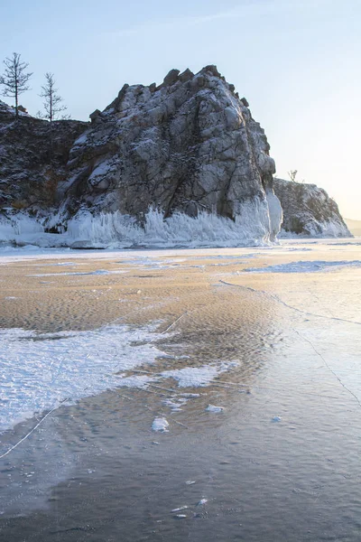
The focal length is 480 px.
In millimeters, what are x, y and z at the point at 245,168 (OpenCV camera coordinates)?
(6279, -9831, 45656)

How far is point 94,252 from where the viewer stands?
105 ft

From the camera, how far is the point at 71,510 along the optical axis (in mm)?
2096

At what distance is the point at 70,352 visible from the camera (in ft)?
15.6

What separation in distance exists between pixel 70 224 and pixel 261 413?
125ft

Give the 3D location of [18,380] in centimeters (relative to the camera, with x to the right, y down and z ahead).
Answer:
(-132, 89, 387)

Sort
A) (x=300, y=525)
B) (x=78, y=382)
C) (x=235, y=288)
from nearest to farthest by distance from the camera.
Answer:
1. (x=300, y=525)
2. (x=78, y=382)
3. (x=235, y=288)

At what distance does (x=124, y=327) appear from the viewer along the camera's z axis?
6117mm

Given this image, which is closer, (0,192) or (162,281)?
(162,281)

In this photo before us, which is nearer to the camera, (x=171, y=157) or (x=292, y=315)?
(x=292, y=315)

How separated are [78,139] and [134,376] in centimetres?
4570

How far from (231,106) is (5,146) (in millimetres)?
22626

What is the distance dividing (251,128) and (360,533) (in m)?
53.7

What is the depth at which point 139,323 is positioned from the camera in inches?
250

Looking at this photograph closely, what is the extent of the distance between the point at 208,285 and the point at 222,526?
29.1 ft

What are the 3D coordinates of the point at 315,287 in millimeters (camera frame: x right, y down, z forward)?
(2872, 355, 10125)

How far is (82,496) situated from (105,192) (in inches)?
1579

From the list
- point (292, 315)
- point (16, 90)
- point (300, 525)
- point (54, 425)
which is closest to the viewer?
point (300, 525)

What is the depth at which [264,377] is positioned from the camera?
13.1 feet

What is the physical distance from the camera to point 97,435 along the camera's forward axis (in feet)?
9.43

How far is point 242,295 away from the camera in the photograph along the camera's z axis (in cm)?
900

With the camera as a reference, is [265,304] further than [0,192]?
No

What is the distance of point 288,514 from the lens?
206 cm
